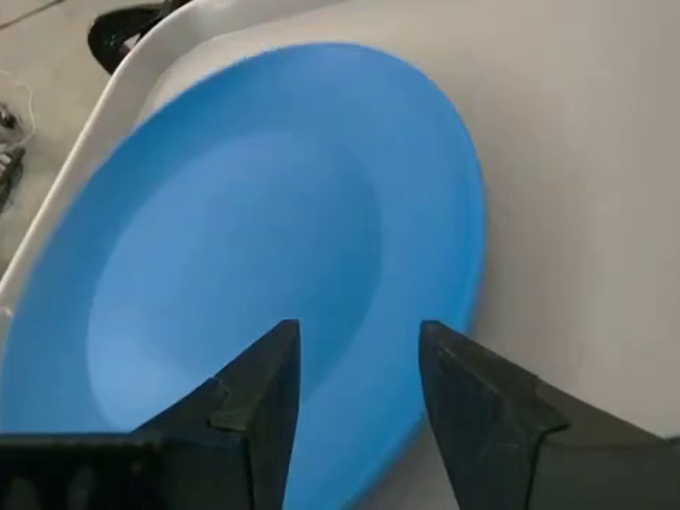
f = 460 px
Input: Pixel x=36, y=155 or pixel x=92, y=34, which one's closer?
Output: pixel x=92, y=34
Input: How far back from the lens is pixel x=473, y=155? [m]
Output: 0.158
Input: Say how far pixel x=92, y=34 is from pixel x=537, y=101. [m]
Output: 0.346
Input: Say how far pixel x=36, y=155 is from pixel x=316, y=244. [m]
Output: 2.703
Input: Which sits closer to the camera, pixel x=339, y=98 or pixel x=77, y=231, in this frame?
Output: pixel x=339, y=98
